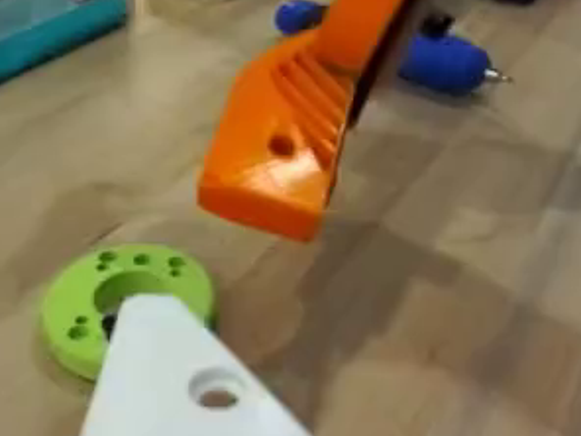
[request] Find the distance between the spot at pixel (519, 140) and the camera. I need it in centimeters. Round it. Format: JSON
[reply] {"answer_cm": 56}
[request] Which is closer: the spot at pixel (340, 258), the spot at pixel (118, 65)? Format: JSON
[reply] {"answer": "spot at pixel (340, 258)"}
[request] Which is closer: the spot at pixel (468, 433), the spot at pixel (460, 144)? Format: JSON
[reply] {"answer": "spot at pixel (468, 433)"}
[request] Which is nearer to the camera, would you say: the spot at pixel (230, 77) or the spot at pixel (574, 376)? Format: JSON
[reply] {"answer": "spot at pixel (574, 376)"}
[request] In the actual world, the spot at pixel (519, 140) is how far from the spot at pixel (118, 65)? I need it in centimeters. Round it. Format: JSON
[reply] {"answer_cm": 35}
